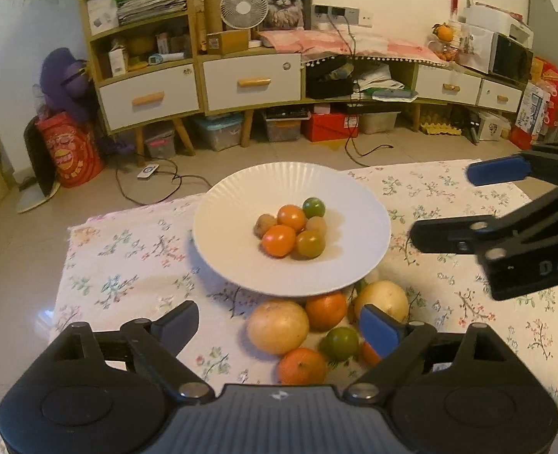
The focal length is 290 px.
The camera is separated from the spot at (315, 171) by 37.1 cm.
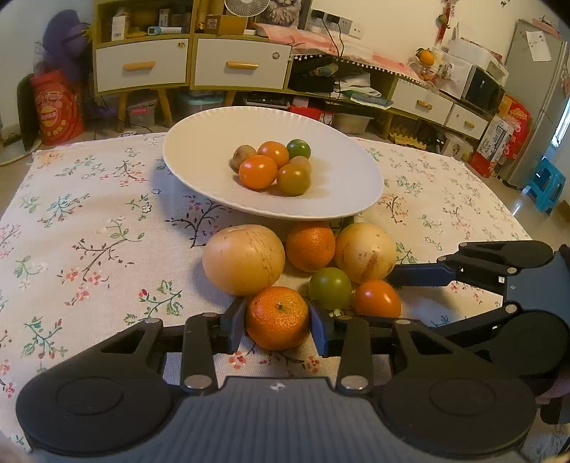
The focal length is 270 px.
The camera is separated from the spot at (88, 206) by 19.0 cm.
